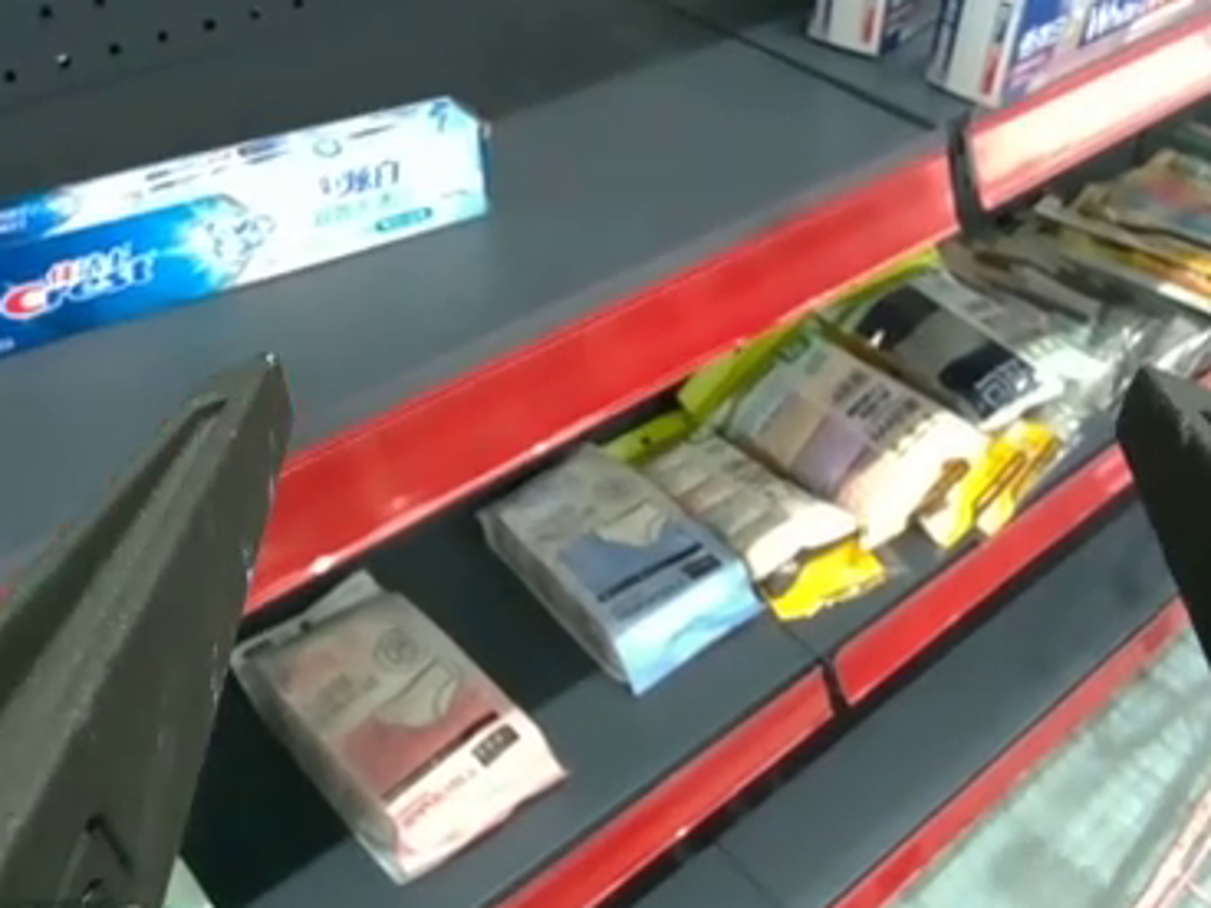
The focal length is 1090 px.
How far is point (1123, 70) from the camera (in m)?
0.57
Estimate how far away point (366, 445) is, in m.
0.37
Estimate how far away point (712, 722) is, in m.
0.77
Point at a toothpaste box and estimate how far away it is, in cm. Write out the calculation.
Pixel: (129, 245)
Edge pixels: (189, 156), (221, 290)
Size in the image = sqrt((221 - 189)**2 + (290 - 156)**2) = 138 px
True size ~ 5.1 cm
Depth = focal length * true size / size in the image = 1090 * 5.1 / 138 = 40.3 cm
